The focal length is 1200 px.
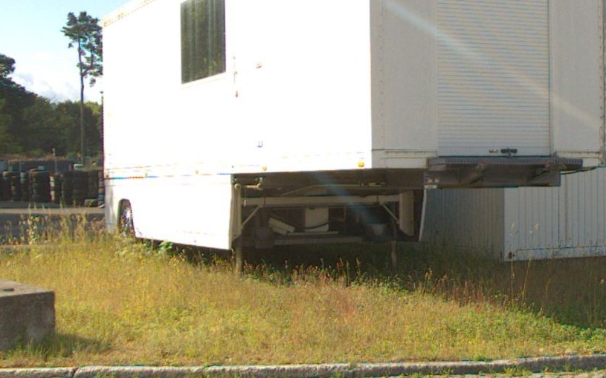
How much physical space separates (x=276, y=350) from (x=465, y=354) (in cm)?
151

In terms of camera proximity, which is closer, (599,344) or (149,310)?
(599,344)

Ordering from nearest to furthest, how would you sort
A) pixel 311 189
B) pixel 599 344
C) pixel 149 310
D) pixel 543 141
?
pixel 599 344 → pixel 543 141 → pixel 149 310 → pixel 311 189

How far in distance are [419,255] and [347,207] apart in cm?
118

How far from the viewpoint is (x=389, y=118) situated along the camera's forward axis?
10247 millimetres

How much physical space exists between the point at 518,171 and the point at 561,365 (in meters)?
2.06

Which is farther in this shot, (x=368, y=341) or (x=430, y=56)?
(x=430, y=56)

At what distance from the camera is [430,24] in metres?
10.4

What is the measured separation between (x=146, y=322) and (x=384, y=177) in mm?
2495

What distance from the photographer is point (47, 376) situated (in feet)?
30.6

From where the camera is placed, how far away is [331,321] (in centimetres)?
1038

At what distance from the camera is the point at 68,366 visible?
953cm

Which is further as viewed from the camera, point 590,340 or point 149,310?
point 149,310

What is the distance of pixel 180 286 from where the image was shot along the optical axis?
42.8 feet

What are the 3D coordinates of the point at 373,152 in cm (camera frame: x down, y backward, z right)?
(-29, -1017, 60)

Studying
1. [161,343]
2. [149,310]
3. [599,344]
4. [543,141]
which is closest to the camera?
[599,344]

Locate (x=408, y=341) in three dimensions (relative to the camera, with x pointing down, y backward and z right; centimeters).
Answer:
(116, -955, 84)

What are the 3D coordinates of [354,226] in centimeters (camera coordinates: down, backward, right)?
(44, -1526, 65)

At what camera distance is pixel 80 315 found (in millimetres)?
11712

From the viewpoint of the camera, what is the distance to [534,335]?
32.0 ft

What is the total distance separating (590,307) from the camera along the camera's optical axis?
33.3ft

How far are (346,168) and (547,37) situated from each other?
2191 mm

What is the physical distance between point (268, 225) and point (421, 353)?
5.38 metres
